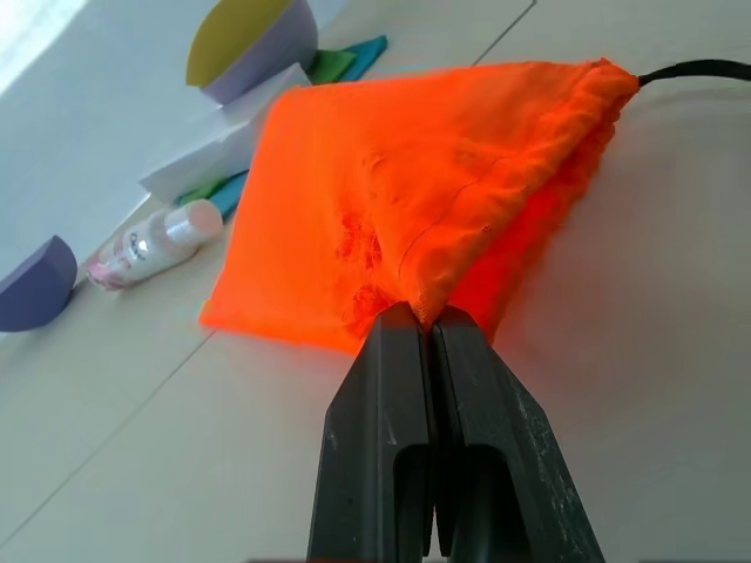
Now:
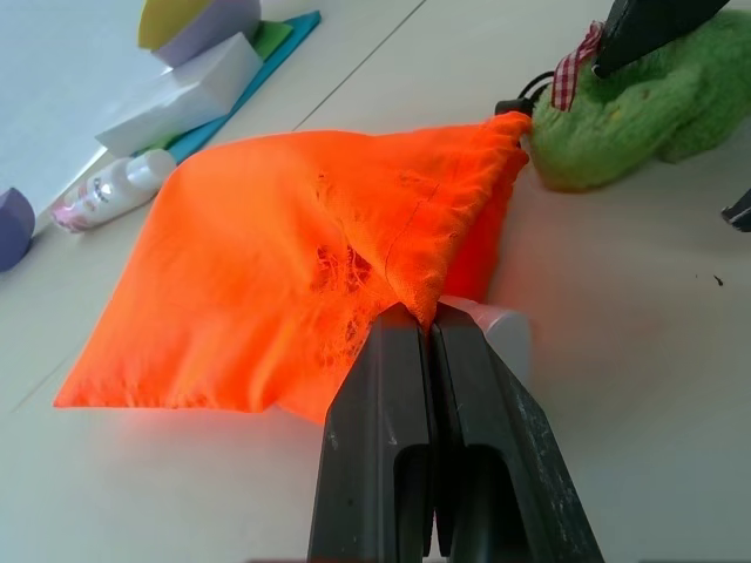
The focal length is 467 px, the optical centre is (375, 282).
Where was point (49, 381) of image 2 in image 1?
[58, 497]
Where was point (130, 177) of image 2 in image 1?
[170, 232]
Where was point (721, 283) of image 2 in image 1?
out of view
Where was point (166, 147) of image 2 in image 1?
[209, 195]
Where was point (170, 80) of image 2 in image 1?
[220, 118]
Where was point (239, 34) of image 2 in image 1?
[296, 65]
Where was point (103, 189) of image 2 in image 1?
[140, 245]
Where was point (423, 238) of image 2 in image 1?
moved
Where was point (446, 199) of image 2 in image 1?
moved
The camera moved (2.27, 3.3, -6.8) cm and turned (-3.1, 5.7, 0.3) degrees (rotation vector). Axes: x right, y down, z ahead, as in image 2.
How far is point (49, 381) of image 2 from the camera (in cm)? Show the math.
Same point in image 1: (58, 497)
Lens distortion: small
Without the rotation = (58, 497) rotated by (3.1, -5.7, -0.3) degrees = (-5, 484)
Parallax in y = 484 - 381 = 103 px
Pixels from centre = 484 - 282 = 202 px
Depth = (focal length · move down - pixels from centre · move ahead) / parallax = (467 · 3.3 - 202 · (-6.8)) / 103 = (1541.1 - (-1373.6)) / 103 = 2914.7 / 103 = 28.3 cm
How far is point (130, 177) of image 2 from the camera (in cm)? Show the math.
Same point in image 1: (170, 232)
Lens distortion: small
Without the rotation = (170, 232) rotated by (3.1, -5.7, -0.3) degrees = (110, 204)
Parallax in y = 204 - 177 = 27 px
Pixels from centre = 204 - 282 = -78 px
Depth = (focal length · move down - pixels from centre · move ahead) / parallax = (467 · 3.3 - (-78) · (-6.8)) / 27 = (1541.1 - 530.4) / 27 = 1010.7 / 27 = 37.4 cm
